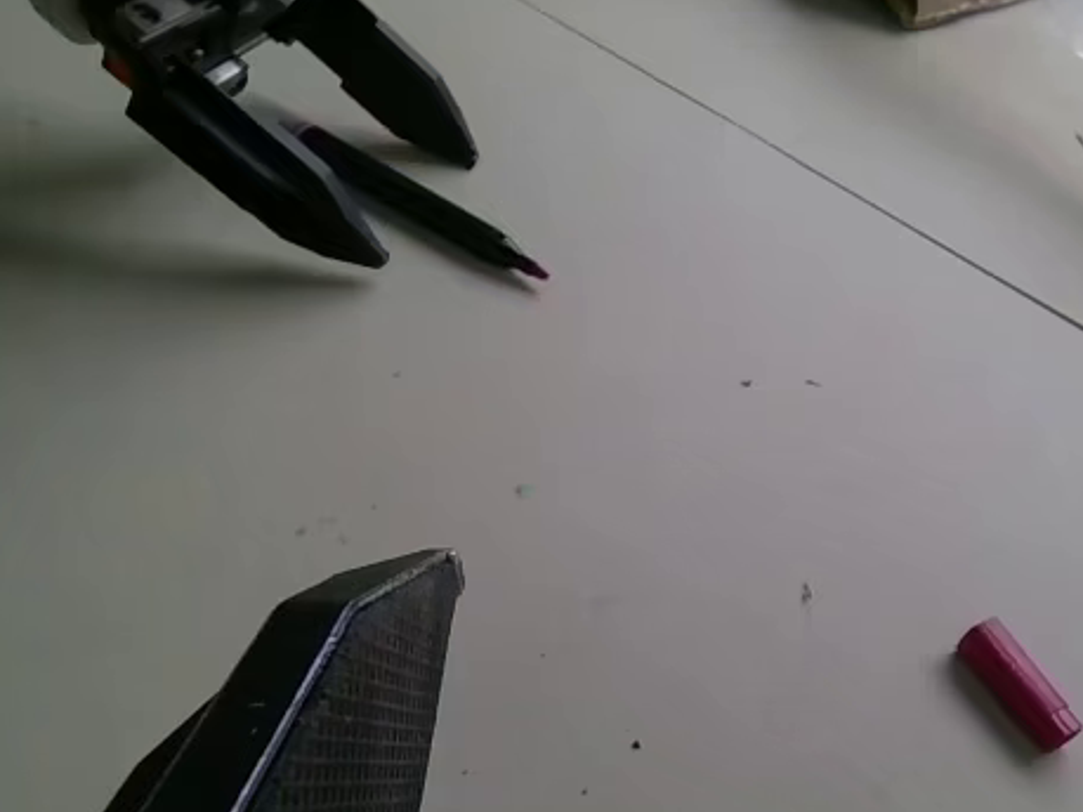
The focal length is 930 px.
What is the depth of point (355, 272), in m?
0.283
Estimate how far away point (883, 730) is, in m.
0.205
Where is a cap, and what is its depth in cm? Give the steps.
Position in the image: (1018, 685)
Edges: (969, 628), (1068, 742)
Apparent size = √((1068 - 969)² + (742 - 628)²) = 151 px
Actual size ≈ 3.3 cm
Depth = focal length · actual size / apparent size = 930 · 3.3 / 151 = 20.3 cm
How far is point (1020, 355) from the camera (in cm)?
30.3
